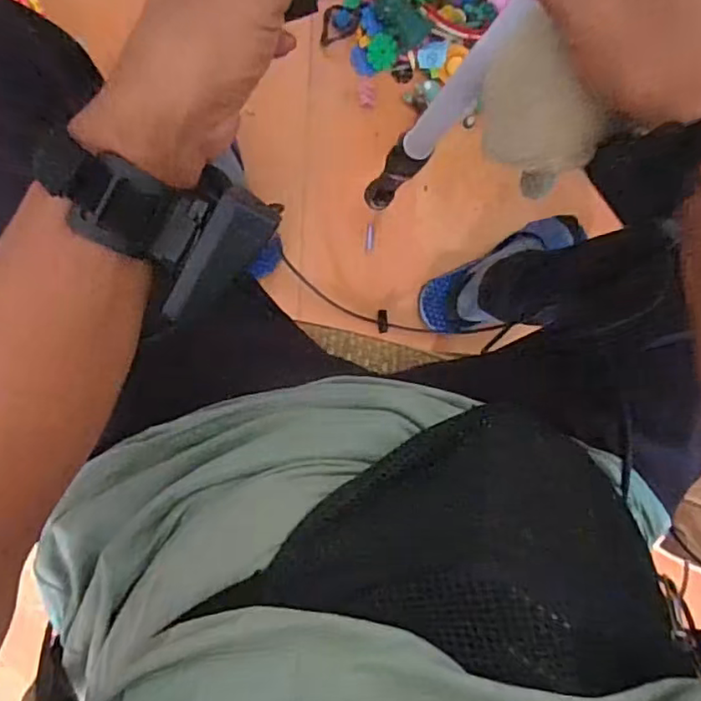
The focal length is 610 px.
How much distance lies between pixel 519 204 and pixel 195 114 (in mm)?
703

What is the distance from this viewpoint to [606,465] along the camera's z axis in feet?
1.388

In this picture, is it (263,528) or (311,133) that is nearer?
(263,528)

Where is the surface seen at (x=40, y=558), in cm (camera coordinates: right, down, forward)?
(-19.3, 13.0, 37.8)

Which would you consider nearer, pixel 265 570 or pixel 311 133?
pixel 265 570

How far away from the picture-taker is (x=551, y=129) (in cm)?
33.5

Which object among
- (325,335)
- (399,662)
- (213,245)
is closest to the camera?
(399,662)

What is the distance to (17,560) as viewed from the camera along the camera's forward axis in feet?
0.934

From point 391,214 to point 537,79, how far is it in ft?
1.736

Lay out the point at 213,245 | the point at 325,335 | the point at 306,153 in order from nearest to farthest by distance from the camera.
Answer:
the point at 213,245 < the point at 325,335 < the point at 306,153

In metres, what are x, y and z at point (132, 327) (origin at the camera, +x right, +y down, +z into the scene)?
(-0.105, -0.011, 0.292)

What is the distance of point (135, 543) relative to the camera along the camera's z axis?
1.109 feet

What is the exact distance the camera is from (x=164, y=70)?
0.243 metres

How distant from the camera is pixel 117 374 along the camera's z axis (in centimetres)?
29.1

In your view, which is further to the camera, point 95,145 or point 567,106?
point 567,106

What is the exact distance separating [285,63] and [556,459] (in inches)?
28.52

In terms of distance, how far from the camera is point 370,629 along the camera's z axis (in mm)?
245

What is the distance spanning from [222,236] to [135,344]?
0.072 m

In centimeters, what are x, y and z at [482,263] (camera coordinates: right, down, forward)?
(18.0, -11.8, 82.7)

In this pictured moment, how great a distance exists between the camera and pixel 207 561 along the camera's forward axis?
0.307m

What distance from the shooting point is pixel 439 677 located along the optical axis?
0.240 metres

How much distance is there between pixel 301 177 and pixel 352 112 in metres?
0.119

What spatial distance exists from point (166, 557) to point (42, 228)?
0.181 meters
